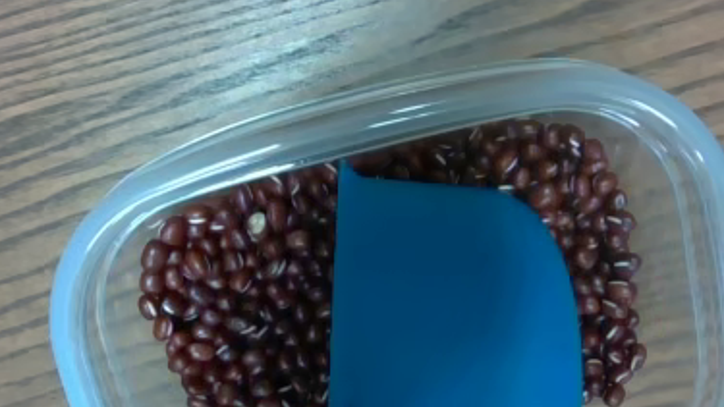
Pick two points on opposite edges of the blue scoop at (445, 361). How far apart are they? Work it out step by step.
Physical size ~ 4.6 cm
Edges: (330, 356), (581, 368)
Size in the image = sqrt((581 - 330)**2 + (368 - 356)**2) = 251 px
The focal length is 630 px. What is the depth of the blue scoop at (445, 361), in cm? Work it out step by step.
Depth = focal length * physical size / size in the image = 630 * 4.6 / 251 = 11.5 cm
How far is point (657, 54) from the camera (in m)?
0.198
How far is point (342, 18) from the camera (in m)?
0.195
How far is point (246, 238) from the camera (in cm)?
17.3
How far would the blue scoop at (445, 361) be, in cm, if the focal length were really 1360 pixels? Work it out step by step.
Depth = focal length * physical size / size in the image = 1360 * 4.6 / 251 = 24.9 cm
